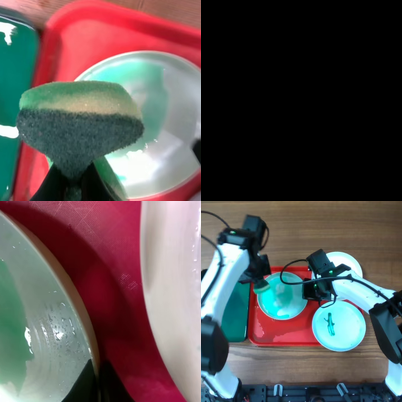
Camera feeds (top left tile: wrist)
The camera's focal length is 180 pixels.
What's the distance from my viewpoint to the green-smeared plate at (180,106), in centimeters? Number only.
20.9
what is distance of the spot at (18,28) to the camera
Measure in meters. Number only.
0.159
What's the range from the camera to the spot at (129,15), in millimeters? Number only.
164
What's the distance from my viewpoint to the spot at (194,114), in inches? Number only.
8.5
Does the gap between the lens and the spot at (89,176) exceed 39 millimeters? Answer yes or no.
Yes.
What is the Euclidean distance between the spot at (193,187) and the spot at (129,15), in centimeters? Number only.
23.2
